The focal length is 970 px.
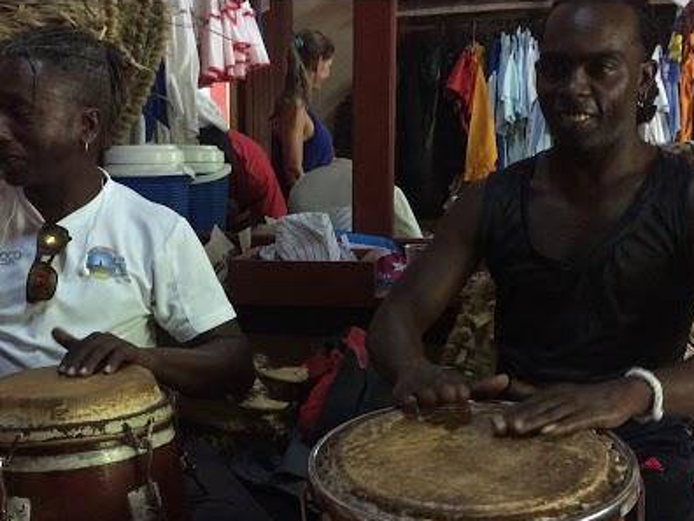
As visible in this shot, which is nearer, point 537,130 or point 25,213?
point 25,213

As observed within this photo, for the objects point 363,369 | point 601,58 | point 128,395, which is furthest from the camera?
point 363,369

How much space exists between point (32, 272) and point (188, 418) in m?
0.77

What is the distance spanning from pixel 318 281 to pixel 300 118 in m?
2.44

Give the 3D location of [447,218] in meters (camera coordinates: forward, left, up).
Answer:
(2.45, -0.25, 0.10)

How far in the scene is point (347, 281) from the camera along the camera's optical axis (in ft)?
9.57

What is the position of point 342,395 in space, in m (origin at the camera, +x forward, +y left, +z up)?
(2.58, 0.01, -0.36)

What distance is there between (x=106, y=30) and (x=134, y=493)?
183 cm

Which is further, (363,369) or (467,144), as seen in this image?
(467,144)

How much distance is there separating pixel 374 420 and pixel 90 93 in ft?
3.70

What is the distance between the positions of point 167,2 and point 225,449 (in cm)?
147

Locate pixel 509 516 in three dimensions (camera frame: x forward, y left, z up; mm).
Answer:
(1416, -237, -374)

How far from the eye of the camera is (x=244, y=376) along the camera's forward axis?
7.59ft

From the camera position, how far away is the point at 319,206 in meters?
4.57

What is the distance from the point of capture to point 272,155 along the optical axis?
5.59 m

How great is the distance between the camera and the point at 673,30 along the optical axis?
4737 mm

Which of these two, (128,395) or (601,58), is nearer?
(128,395)

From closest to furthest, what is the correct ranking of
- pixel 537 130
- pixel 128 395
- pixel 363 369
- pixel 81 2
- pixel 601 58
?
pixel 128 395, pixel 601 58, pixel 363 369, pixel 81 2, pixel 537 130

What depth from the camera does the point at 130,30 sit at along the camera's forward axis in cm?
320

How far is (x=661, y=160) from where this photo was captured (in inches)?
90.8

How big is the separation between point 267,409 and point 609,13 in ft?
4.51

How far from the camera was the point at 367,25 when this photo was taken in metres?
3.25

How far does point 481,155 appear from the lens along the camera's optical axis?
6.06 m
